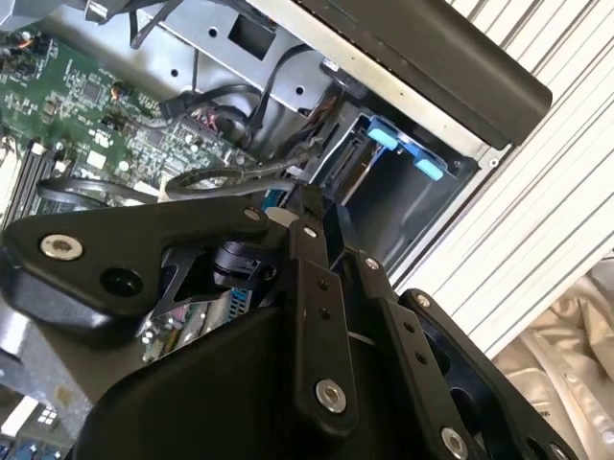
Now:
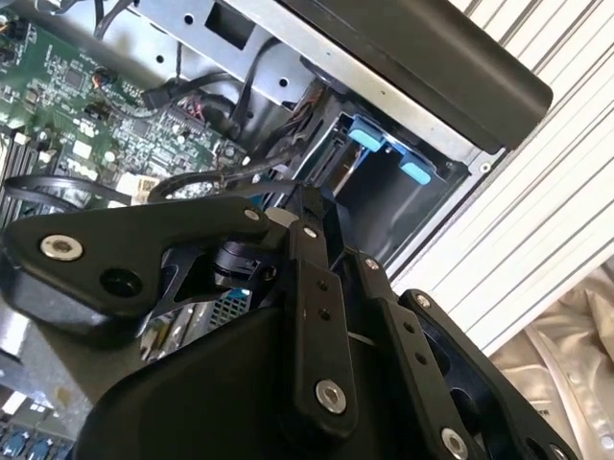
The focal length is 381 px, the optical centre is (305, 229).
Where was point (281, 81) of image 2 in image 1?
[297, 90]
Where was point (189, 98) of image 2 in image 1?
[203, 109]
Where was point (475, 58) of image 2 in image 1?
[483, 63]
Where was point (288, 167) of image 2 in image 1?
[303, 169]
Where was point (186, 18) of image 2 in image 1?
[210, 31]
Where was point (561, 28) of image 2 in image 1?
[547, 43]
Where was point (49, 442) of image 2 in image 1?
[57, 455]
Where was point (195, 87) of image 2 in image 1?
[207, 99]
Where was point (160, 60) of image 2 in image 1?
[175, 74]
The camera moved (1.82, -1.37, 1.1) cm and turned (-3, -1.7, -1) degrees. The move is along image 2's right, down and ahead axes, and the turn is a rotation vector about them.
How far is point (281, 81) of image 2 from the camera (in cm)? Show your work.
Same point in image 1: (297, 90)
Lens distortion: small
Without the rotation = (297, 90) rotated by (3, 1.7, 1) degrees = (311, 67)
Shift in x = 311 - 281 = 30 px
Pixels from centre = 311 - 305 = 6 px
Depth = (focal length × move right - pixels from centre × move ahead) / shift = (381 × 1.82 - 6 × 1.1) / 30 = (693.42 - 6.6) / 30 = 686.82 / 30 = 22.9 cm
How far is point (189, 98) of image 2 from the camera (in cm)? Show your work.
Same point in image 1: (203, 109)
Lens distortion: small
Without the rotation = (203, 109) rotated by (3, 1.7, 1) degrees = (216, 86)
Shift in x = 216 - 189 = 27 px
Pixels from centre = 216 - 305 = -89 px
Depth = (focal length × move right - pixels from centre × move ahead) / shift = (381 × 1.82 - (-89) × 1.1) / 27 = (693.42 - (-97.9)) / 27 = 791.32 / 27 = 29.3 cm
